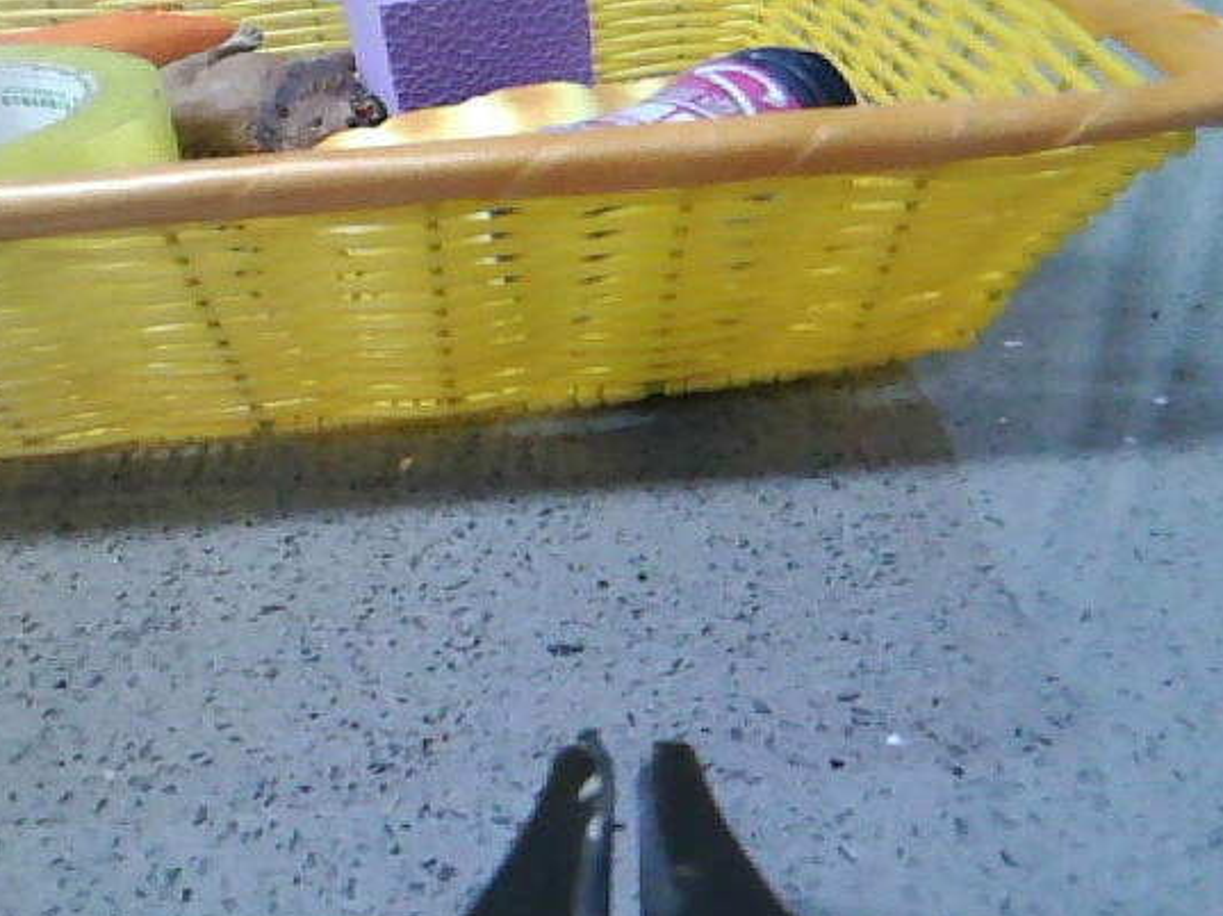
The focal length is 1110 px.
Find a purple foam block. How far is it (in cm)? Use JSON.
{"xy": [429, 53], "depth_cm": 30.6}
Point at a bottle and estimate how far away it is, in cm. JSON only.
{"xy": [764, 78], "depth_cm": 24.8}
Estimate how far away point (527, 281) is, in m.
0.20
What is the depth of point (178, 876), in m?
0.16
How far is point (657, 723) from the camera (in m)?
0.18
